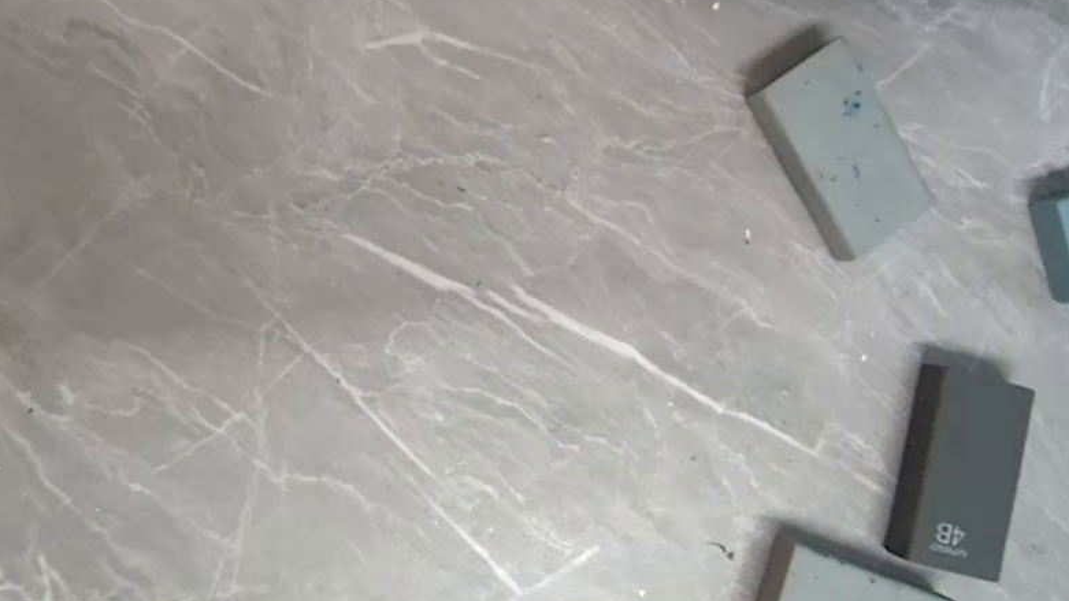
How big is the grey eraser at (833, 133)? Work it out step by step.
Physical size ≈ 4.4 cm
Opposite edges: (795, 65), (890, 235)
Size in pixels = √((890 - 795)² + (235 - 65)²) = 195 px
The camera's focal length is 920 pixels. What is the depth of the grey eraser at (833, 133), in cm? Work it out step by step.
Distance from the camera = focal length · physical size / size in pixels = 920 · 4.4 / 195 = 20.8 cm
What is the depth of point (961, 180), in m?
0.23
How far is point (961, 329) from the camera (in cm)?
23.0
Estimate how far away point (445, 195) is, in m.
0.21
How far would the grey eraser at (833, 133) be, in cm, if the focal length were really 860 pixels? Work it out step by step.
Distance from the camera = focal length · physical size / size in pixels = 860 · 4.4 / 195 = 19.4 cm
